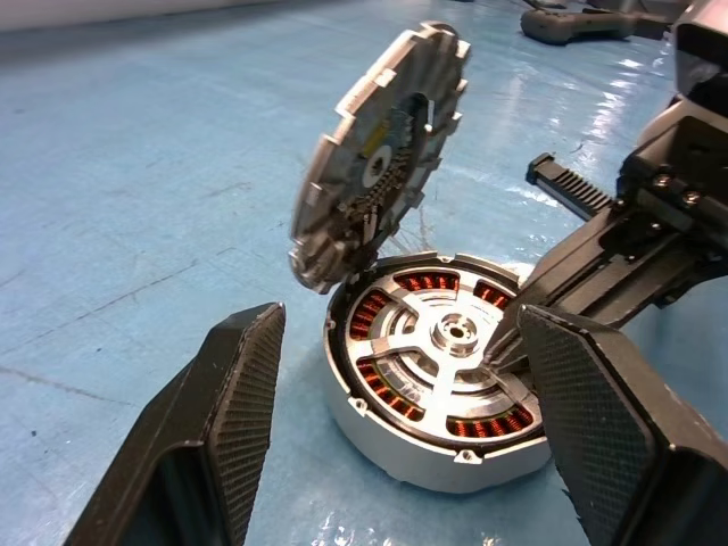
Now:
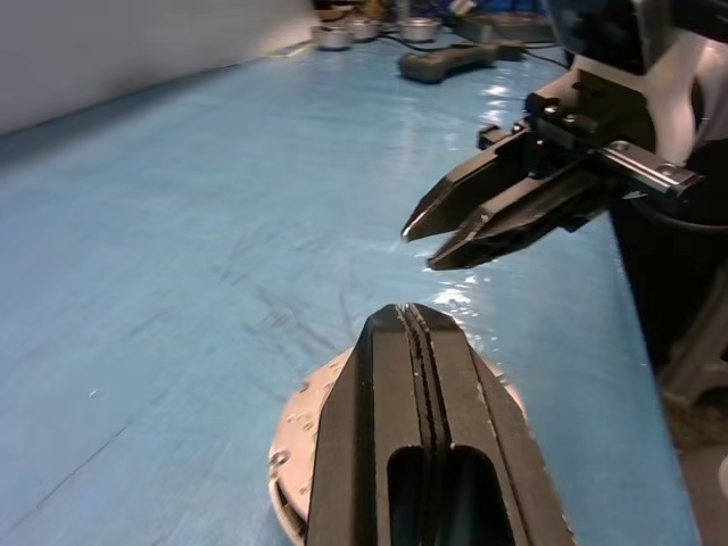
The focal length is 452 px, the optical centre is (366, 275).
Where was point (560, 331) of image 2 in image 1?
hidden
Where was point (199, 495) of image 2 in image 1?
hidden
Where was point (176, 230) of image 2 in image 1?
[269, 121]
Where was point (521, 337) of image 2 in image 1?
hidden
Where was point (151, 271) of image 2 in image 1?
[239, 149]
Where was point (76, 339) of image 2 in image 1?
[159, 189]
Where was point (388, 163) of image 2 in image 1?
[492, 105]
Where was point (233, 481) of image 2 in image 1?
hidden
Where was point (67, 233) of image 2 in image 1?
[168, 105]
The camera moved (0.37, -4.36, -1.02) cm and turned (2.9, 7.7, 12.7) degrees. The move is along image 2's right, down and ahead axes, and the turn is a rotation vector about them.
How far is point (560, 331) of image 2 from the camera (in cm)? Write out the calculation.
In image 1: hidden, so can't triangulate
Depth: about 26.7 cm
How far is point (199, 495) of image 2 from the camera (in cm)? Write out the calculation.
In image 1: hidden, so can't triangulate
Depth: about 18.6 cm
